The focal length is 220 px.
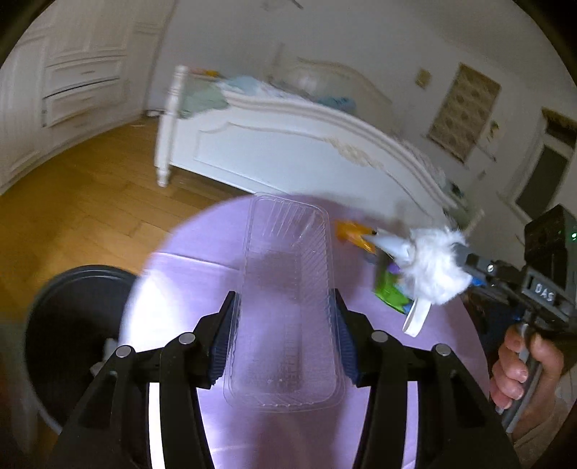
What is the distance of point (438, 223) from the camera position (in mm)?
979

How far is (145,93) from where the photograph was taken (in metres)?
1.466

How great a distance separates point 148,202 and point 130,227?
20.0 cm

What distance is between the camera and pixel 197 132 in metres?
0.866

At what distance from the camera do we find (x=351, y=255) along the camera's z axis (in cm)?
28.8

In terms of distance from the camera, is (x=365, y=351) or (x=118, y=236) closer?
(x=365, y=351)

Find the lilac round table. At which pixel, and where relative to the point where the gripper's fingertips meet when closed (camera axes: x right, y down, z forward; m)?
[188, 274], offset (-0.086, -0.005, 0.054)

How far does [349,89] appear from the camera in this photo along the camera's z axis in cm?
198.7

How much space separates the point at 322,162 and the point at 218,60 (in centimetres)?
218.5

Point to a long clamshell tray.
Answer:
(289, 307)

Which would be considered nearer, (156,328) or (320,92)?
(156,328)

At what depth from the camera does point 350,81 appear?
1.928m

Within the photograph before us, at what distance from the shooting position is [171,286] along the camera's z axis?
6.69 inches

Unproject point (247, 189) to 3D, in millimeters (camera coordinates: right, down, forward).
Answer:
(-172, -246, 1031)

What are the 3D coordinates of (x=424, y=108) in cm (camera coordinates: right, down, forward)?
(164.2, -155.2, 186.1)

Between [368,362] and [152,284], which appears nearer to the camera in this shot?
[368,362]

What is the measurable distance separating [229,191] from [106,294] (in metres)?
1.032

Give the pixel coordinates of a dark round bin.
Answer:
(72,318)

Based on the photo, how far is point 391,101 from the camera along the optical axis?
1954mm

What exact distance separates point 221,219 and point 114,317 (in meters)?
0.265
